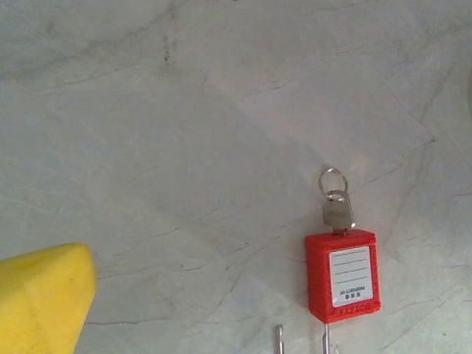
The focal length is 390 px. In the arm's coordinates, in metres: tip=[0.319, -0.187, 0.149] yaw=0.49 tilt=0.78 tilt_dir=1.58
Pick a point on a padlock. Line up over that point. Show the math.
Padlock: at (340, 278)
Where the gripper would land: (187, 231)
Gap right in the picture: about 0.082 m
Gap up in the picture: about -0.027 m
Picture right, in the arm's axes = (cos(yaw), sin(yaw)) = (cos(0.49), sin(0.49)) = (0.882, 0.471)
Picture up, in the arm's axes = (-sin(yaw), cos(yaw)) = (-0.471, 0.882)
Move = gap right * picture right + gap up * picture up = 0.082 * (0.882, 0.471) + (-0.027) * (-0.471, 0.882) = (0.085, 0.015) m
Goal = tip + move = (0.319, -0.187) + (0.085, 0.015) = (0.404, -0.172) m
Distance to move = sqrt(0.085^2 + 0.015^2) = 0.086 m
Lined up already (within 0.02 m)? 0.086 >= 0.02, so no
